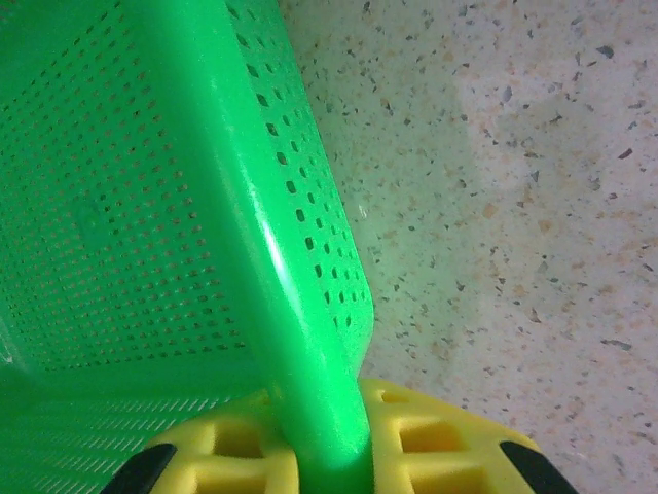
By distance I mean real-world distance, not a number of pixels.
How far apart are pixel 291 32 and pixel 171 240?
0.372 feet

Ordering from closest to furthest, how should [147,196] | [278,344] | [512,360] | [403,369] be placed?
[278,344], [512,360], [403,369], [147,196]

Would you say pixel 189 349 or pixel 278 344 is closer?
pixel 278 344

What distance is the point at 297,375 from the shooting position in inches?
2.46

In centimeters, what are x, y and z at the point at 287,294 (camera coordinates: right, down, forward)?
(-0.7, 0.7, 6.1)

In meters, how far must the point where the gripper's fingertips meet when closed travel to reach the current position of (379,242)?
0.073

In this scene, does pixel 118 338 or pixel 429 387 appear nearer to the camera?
pixel 429 387

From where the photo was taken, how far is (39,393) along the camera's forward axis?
275 mm

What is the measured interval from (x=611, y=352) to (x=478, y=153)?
0.247 ft

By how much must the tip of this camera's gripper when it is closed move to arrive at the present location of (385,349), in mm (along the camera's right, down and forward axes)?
(21, 5, 70)

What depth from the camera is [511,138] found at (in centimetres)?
12.4

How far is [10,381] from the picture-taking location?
301mm

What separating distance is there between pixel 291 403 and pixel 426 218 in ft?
0.314

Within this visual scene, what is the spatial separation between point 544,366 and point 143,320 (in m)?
0.200

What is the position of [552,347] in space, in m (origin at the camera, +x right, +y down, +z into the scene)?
(0.074, 0.032, 0.133)

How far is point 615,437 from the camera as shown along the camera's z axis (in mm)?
131

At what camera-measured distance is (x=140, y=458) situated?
0.198 feet

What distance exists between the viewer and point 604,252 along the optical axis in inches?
4.73

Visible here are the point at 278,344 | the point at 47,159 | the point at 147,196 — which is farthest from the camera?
the point at 47,159

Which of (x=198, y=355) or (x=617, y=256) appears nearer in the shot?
(x=617, y=256)

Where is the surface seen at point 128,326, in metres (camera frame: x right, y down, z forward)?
(-0.120, 0.045, 0.237)

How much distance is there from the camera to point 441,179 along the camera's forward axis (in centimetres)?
13.7

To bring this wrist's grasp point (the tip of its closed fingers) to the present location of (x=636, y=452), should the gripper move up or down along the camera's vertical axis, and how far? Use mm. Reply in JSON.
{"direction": "down", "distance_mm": 30}

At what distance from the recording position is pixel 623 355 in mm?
124

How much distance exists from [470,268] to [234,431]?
98 millimetres

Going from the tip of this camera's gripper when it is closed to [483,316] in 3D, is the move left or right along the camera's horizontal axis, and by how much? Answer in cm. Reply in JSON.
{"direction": "right", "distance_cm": 5.3}

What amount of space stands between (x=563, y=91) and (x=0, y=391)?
39.7cm
